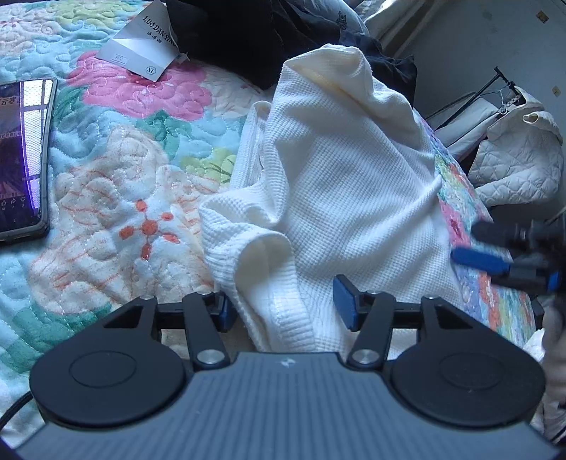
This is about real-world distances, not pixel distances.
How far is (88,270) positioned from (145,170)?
7.6cm

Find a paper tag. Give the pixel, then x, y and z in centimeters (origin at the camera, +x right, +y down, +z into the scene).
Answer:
[141, 46], at (-16.8, -20.1, 22.3)

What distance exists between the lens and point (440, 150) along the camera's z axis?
0.804 metres

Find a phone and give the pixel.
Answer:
(21, 155)

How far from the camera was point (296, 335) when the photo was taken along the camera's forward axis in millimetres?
119

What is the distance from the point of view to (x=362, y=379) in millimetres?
53

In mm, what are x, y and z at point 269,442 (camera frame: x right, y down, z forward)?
(-3, 41, 36)

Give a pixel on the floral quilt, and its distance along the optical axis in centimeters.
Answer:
[117,197], 14.0 centimeters

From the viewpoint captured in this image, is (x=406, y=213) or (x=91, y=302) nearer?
(x=91, y=302)

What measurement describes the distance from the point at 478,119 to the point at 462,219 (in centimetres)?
86.6

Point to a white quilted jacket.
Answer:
[516,155]

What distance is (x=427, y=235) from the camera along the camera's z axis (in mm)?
185

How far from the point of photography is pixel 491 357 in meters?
0.049

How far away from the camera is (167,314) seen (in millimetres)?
88

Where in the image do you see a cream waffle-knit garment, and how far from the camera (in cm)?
(347, 184), 18.7 cm

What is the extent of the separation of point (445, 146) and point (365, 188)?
1288 mm

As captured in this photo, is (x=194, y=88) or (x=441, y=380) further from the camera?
(x=194, y=88)

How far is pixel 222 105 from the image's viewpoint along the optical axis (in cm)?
26.4

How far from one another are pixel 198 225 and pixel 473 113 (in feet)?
4.752

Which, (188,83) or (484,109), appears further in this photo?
(484,109)

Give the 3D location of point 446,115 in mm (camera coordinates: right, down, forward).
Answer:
(908, -596, 1225)

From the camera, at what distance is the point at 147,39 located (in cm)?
23.2
